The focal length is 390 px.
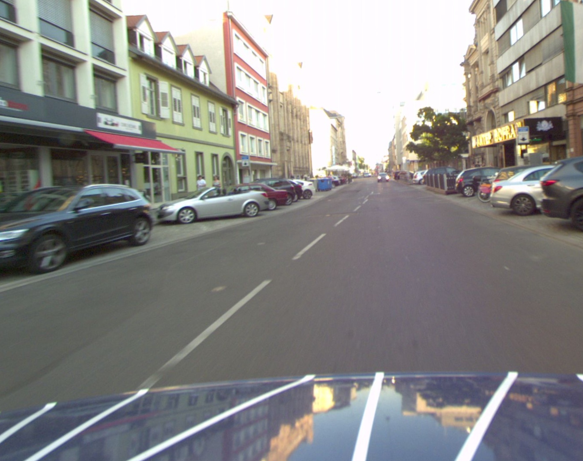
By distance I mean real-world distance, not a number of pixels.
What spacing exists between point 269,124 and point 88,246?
37.2 metres

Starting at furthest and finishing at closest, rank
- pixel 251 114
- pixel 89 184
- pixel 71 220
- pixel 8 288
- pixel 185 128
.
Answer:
pixel 251 114 → pixel 185 128 → pixel 89 184 → pixel 71 220 → pixel 8 288

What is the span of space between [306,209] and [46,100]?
11334 mm

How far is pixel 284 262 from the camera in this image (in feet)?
26.8

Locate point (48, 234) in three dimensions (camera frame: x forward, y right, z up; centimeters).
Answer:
(884, -445, 3)

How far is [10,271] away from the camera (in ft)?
27.2

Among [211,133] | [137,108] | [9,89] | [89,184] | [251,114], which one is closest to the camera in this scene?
[9,89]

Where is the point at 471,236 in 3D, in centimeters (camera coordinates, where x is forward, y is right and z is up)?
(903, 442, -19)

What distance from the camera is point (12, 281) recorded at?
921 cm

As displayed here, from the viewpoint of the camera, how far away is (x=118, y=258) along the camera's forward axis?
35.3 feet

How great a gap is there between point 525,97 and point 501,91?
4.97 metres

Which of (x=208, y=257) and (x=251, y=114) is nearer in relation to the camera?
(x=208, y=257)

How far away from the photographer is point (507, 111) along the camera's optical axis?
28.9 meters

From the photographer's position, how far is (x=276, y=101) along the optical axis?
4875 centimetres

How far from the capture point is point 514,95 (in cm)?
2666

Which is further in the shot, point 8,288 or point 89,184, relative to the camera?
point 89,184

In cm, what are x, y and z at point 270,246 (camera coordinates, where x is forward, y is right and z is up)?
(1011, -40, -36)

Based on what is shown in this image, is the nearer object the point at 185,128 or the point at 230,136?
the point at 185,128

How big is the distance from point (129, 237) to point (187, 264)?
2841mm

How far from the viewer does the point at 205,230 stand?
14943mm

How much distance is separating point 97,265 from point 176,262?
6.07 ft

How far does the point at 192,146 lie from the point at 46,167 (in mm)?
11571

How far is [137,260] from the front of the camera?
33.9ft
